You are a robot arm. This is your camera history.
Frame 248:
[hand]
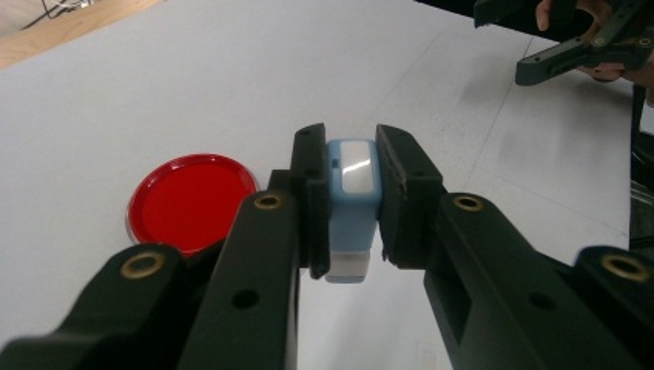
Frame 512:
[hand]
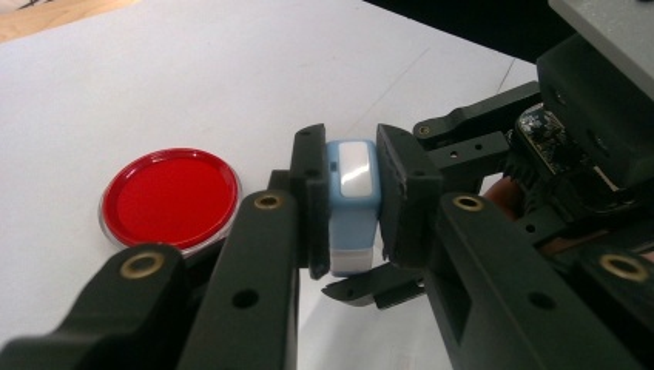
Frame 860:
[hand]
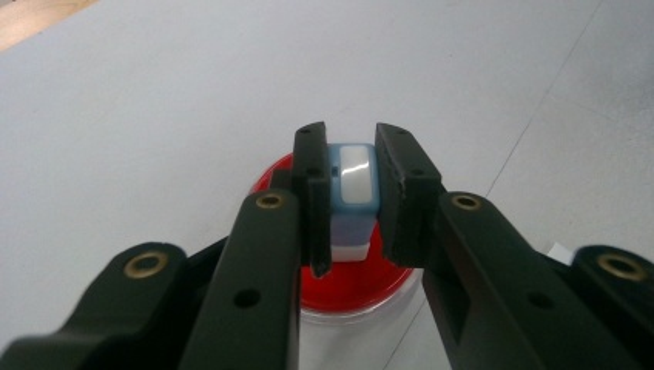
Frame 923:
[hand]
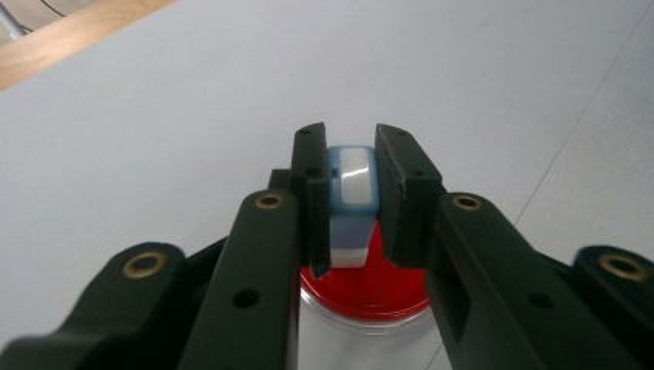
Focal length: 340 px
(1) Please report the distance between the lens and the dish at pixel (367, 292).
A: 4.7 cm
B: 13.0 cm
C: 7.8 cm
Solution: B
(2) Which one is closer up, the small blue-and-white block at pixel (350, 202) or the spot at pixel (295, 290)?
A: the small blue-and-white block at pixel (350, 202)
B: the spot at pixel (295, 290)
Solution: B
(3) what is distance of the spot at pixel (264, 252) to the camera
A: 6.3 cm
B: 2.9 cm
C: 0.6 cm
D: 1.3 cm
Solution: A
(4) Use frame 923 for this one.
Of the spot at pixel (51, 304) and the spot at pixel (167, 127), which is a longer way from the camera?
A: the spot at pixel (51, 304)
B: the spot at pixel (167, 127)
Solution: B
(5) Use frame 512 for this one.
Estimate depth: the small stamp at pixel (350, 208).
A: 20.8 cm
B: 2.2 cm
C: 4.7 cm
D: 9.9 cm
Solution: D
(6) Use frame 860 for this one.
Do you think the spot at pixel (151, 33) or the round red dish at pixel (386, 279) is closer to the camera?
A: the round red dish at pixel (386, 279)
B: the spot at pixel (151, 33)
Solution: A
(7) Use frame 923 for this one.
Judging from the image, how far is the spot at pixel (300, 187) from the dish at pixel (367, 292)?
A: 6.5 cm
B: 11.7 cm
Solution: A
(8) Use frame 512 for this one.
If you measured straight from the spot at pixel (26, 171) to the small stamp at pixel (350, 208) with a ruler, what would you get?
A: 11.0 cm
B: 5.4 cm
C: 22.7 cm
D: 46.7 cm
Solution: C
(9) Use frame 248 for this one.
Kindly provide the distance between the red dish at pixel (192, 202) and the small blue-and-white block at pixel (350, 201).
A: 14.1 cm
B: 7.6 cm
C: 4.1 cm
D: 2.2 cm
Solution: A
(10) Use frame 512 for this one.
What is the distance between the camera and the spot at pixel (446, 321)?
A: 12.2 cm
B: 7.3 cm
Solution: B
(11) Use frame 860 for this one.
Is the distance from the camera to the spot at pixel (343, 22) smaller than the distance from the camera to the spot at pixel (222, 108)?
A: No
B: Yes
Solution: A
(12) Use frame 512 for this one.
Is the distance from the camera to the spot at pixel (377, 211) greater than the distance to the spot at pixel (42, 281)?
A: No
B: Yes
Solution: A
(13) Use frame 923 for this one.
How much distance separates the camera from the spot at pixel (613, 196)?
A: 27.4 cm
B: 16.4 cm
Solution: B
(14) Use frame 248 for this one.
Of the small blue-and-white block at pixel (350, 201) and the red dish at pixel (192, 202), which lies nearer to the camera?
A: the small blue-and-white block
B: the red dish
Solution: A
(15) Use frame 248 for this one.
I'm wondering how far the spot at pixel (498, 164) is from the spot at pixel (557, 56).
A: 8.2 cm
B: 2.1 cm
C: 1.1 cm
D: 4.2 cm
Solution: A
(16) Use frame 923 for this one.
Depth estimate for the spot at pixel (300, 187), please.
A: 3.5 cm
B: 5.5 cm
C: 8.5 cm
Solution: C
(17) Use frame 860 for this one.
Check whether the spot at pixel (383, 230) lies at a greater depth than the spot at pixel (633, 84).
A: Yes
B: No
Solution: B
